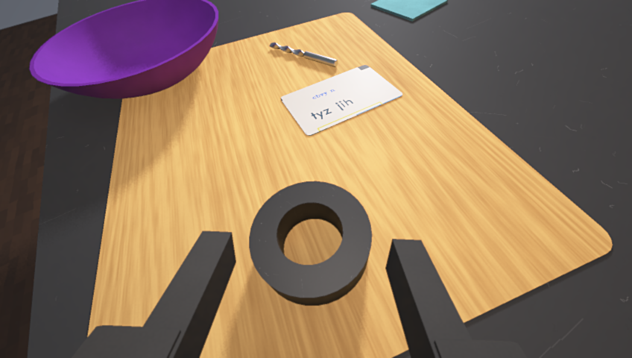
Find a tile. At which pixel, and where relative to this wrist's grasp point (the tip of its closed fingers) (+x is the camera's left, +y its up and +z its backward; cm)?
[408, 7], offset (-10.6, 22.2, -18.1)

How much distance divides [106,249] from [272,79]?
0.177 metres

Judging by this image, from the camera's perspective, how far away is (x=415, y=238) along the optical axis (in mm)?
135

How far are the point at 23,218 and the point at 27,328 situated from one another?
2.065ft

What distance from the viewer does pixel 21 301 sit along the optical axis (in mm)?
1075

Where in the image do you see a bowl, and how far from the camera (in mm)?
[129,48], 274 mm

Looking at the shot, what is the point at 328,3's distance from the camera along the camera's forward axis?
32.2cm

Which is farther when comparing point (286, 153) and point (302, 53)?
point (302, 53)

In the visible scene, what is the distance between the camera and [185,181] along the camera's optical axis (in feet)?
0.563

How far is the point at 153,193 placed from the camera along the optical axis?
16.8 cm

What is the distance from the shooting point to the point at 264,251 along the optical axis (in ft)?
0.387

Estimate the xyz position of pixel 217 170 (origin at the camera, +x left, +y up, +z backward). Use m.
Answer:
(0.067, 0.006, -0.175)

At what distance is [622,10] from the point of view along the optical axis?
24.9 cm

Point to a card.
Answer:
(339, 98)

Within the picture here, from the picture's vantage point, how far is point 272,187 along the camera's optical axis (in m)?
0.162

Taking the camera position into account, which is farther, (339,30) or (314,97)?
(339,30)

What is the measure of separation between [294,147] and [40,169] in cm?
212.7

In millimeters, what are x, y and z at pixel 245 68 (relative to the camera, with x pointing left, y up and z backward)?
(68, 107, -247)

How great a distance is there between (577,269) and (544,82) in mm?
152

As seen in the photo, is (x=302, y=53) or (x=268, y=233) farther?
(x=302, y=53)
